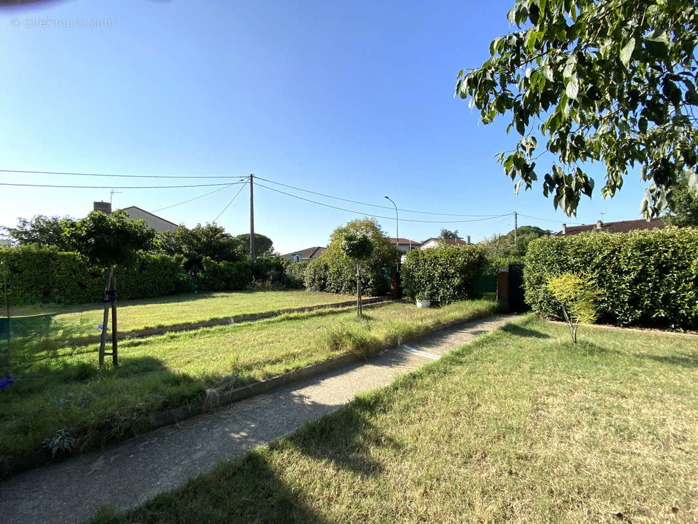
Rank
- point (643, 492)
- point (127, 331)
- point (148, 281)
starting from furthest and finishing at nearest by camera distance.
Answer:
point (148, 281), point (127, 331), point (643, 492)

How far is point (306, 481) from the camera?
85.0 inches

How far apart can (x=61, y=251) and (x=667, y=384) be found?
19410mm

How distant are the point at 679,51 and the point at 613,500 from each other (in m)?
2.94

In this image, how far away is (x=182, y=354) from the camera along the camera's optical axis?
5.23 m

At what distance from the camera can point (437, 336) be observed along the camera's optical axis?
22.1 feet

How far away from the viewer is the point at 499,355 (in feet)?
16.7

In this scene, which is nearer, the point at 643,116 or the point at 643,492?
the point at 643,116

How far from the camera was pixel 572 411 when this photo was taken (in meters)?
3.15

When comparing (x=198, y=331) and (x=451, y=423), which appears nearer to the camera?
(x=451, y=423)

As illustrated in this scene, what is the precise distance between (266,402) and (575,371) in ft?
14.3

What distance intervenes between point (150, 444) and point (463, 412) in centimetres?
308

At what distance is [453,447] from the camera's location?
253cm

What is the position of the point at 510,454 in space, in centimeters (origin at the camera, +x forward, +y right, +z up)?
(243, 133, -159)

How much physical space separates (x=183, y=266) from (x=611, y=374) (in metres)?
19.6

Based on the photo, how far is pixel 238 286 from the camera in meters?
19.0

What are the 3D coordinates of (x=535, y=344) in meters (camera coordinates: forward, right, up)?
(5.72, 3.63, -1.61)

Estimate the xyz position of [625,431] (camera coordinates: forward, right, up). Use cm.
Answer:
(275, 259, -159)

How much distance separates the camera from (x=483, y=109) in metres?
2.16

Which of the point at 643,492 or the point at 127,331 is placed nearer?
the point at 643,492

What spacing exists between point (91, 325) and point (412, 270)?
32.2 ft

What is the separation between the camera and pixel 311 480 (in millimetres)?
2168

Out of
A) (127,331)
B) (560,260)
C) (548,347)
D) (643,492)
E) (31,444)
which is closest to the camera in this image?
(643,492)
